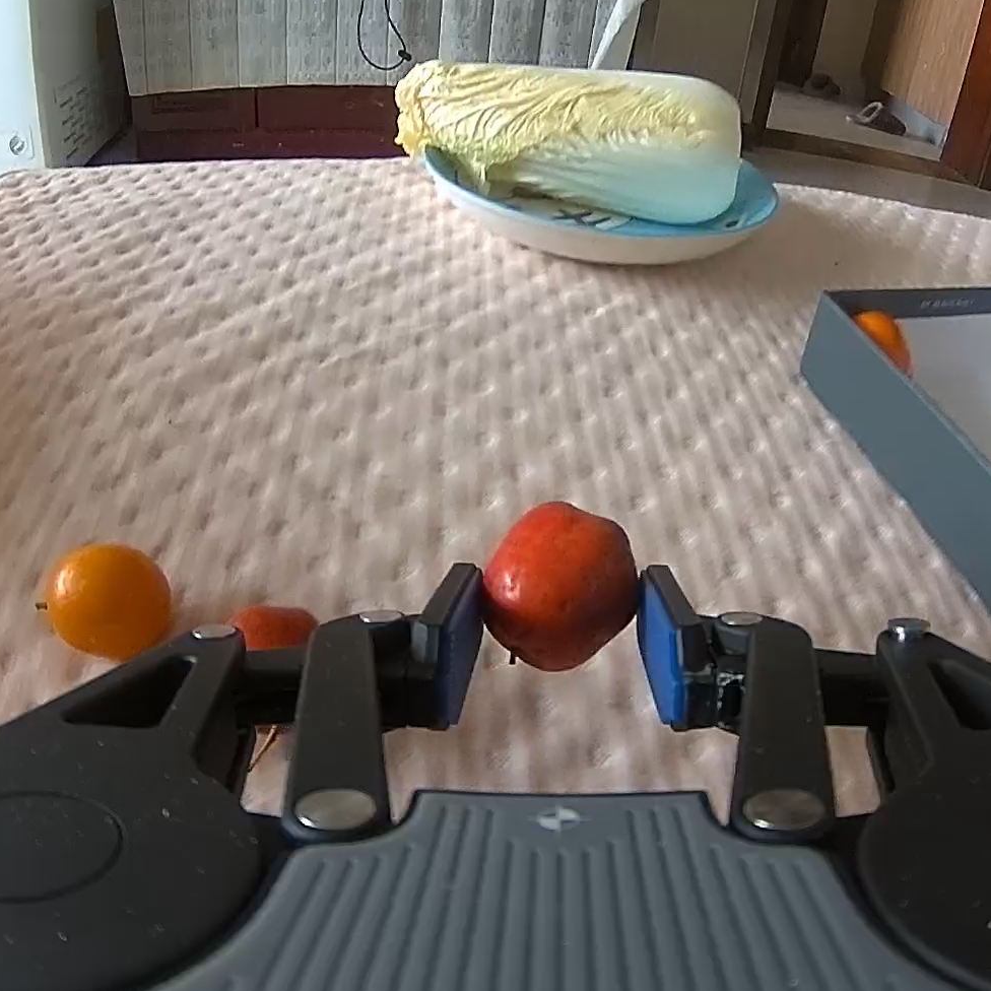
If a short strip of tape had to go all the way around its width, which is it more likely to reach around, the glossy red apple-like fruit at (562, 613) or the pale napa cabbage? -> The glossy red apple-like fruit
If the lens is focused on the glossy red apple-like fruit at (562, 613), should I tell the photographer to turn the focus farther or nearer to sharpen the pale napa cabbage? -> Farther
What sign is the beige dimpled quilted cloth at (280, 380)'s horizontal offset from centre if leftward counts as positive, negative or positive? -> Positive
Would it be a mistake to say the glossy red apple-like fruit at (562, 613) is smaller than the pale napa cabbage? -> No
Is it false that the beige dimpled quilted cloth at (280, 380) sits right of the photo's centre? -> Yes
